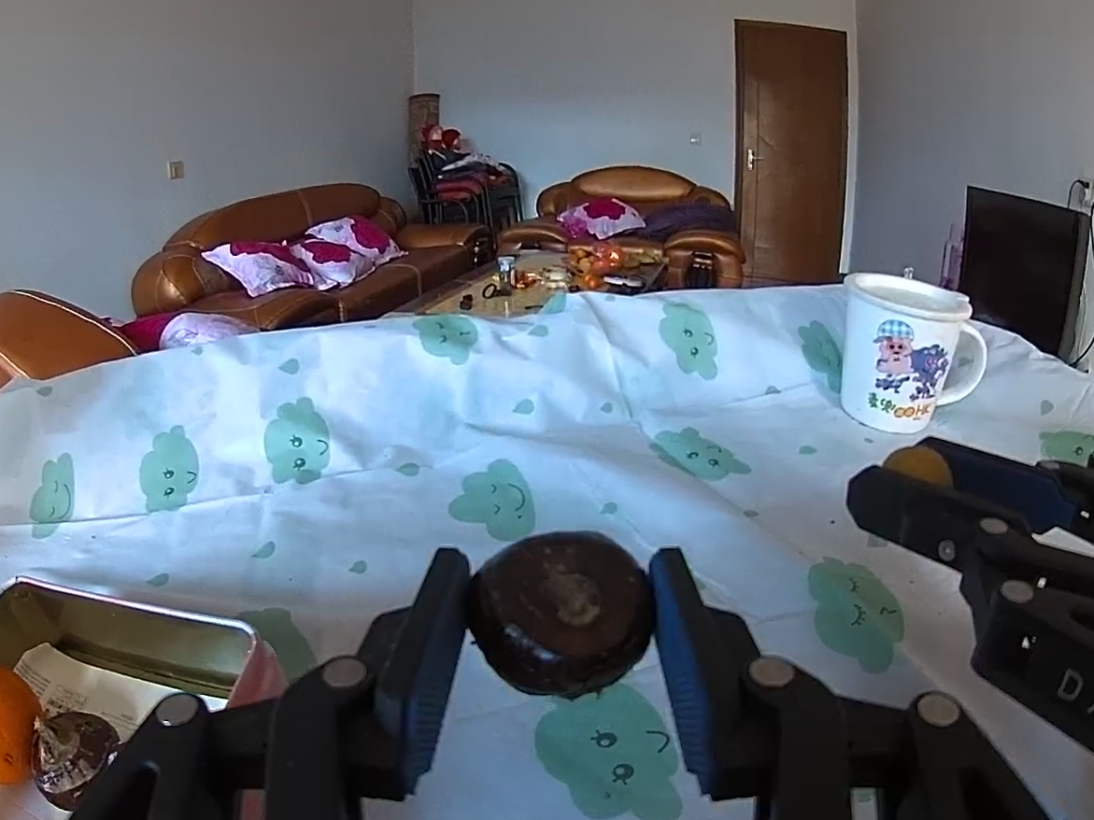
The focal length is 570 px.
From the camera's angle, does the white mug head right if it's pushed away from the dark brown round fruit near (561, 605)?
yes
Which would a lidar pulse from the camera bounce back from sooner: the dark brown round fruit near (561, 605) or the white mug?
the dark brown round fruit
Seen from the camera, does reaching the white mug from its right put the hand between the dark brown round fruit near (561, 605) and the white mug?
no
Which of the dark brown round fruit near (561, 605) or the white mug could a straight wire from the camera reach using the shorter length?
the dark brown round fruit
